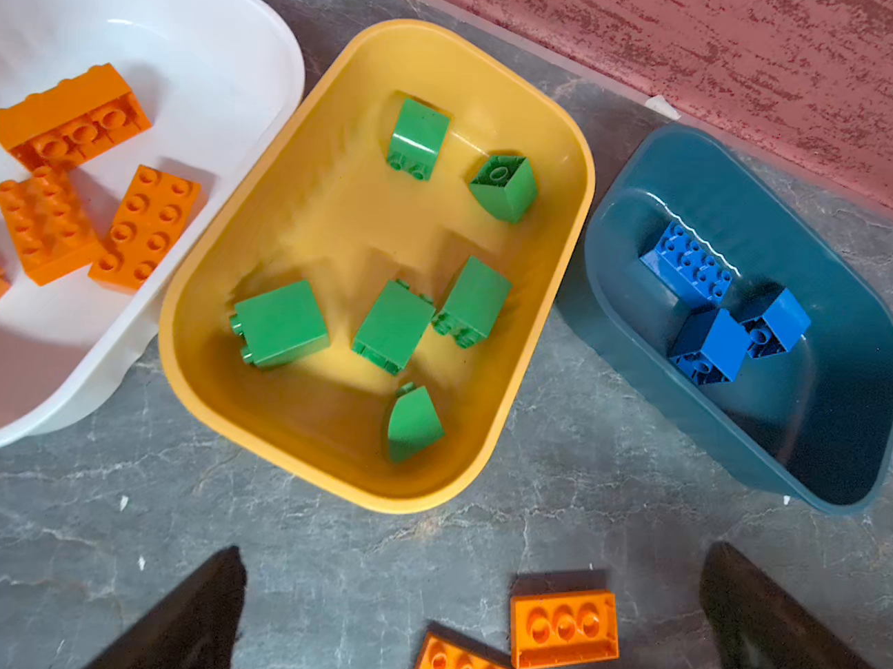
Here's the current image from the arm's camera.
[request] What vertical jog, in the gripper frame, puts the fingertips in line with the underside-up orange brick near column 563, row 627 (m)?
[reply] down: 0.190 m
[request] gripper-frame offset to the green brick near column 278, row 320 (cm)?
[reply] left: 9.9 cm, down: 2.7 cm, forward: 15.4 cm
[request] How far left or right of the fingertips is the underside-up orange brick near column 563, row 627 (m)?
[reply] right: 0.055 m
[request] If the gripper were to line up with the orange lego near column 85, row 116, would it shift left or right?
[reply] left
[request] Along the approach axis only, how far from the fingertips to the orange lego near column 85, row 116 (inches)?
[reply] 7.9 in
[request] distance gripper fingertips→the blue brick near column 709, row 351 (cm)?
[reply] 27.8 cm
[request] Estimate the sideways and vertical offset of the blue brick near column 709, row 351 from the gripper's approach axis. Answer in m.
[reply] right: 0.165 m, down: 0.081 m
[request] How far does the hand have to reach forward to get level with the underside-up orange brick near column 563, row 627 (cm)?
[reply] 10.2 cm
